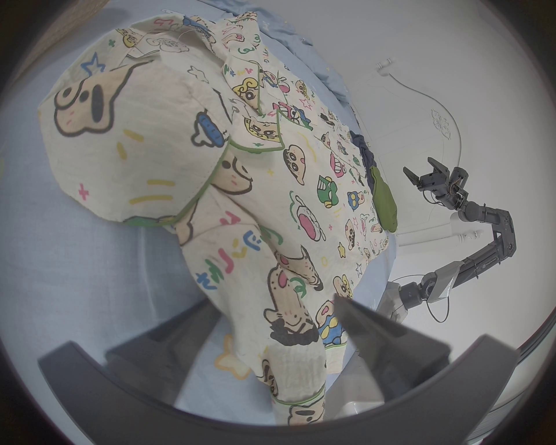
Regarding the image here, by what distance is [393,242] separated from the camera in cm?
68.9

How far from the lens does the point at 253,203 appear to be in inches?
3.16

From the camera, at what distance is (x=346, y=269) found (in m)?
0.191

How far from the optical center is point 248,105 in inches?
5.40

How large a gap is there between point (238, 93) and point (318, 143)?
0.136 metres

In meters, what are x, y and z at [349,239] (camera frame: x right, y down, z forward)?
(0.118, 0.029, 0.234)

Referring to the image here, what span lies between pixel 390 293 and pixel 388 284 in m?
0.057

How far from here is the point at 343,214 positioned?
0.771ft

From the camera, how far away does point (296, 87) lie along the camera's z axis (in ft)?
0.838

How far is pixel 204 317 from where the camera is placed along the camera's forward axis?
0.224 ft

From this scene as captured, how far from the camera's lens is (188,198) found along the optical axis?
0.060 meters

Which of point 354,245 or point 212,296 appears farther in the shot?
point 354,245

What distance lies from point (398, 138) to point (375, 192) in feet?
2.345

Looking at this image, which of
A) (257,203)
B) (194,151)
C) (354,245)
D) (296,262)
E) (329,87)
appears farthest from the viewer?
(329,87)

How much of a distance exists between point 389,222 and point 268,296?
605 mm

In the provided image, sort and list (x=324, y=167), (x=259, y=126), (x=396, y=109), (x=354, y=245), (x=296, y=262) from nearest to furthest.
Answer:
(x=296, y=262), (x=259, y=126), (x=324, y=167), (x=354, y=245), (x=396, y=109)

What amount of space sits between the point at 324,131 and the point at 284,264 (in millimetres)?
252

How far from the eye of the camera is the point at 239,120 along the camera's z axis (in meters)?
0.106

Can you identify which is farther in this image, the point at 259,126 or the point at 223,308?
the point at 259,126

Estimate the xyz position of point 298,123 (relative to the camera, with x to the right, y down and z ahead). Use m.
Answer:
(0.028, -0.133, 0.179)

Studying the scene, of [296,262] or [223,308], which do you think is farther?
[296,262]

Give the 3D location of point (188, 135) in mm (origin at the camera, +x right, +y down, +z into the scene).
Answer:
(-37, -36, 52)

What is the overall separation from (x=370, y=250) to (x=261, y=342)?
1.043ft
